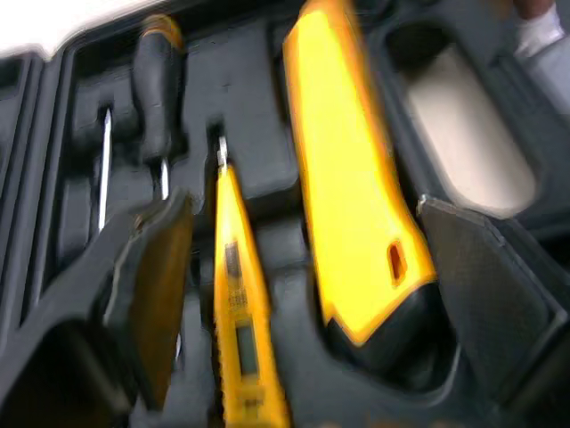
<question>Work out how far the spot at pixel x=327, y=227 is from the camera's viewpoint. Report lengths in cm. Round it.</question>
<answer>11</answer>
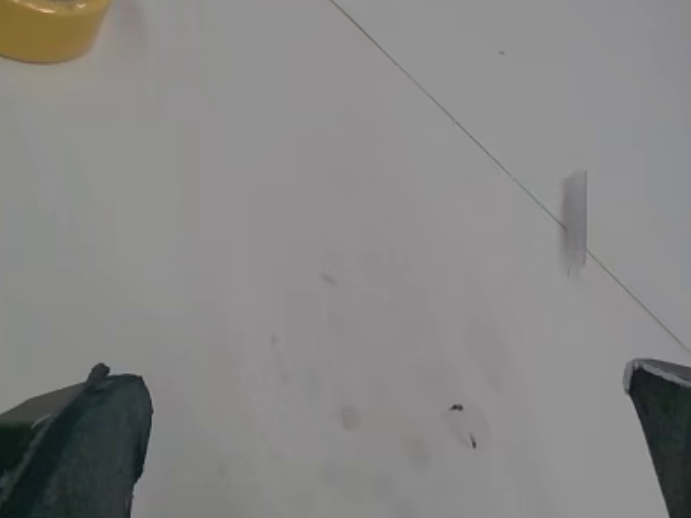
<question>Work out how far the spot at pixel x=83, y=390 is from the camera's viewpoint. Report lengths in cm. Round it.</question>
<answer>8</answer>
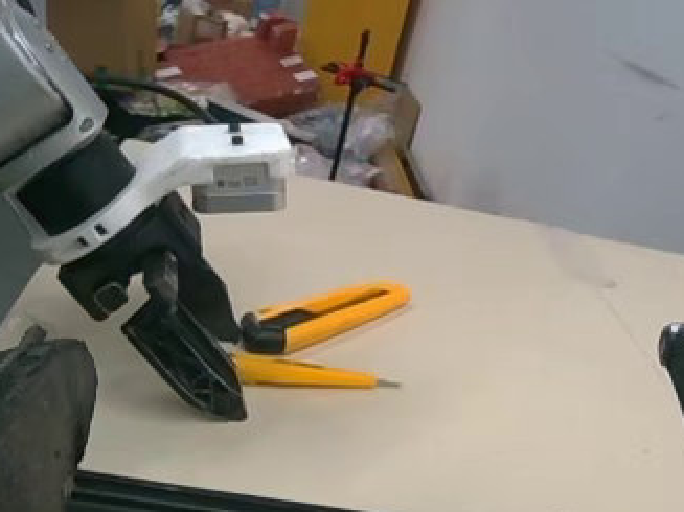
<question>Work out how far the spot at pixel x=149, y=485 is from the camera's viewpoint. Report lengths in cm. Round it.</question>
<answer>28</answer>
